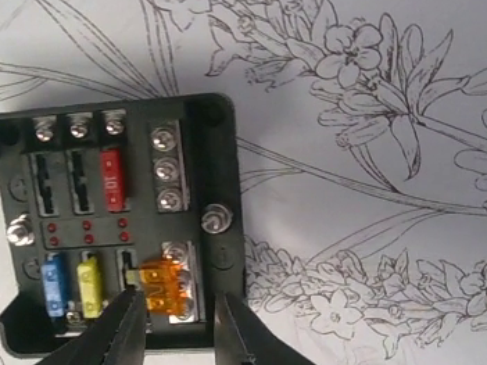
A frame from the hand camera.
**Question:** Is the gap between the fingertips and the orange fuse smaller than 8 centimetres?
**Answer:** Yep.

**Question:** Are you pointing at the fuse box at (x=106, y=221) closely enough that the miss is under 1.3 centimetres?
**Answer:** Nope.

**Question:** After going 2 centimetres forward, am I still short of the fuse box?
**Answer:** Yep.

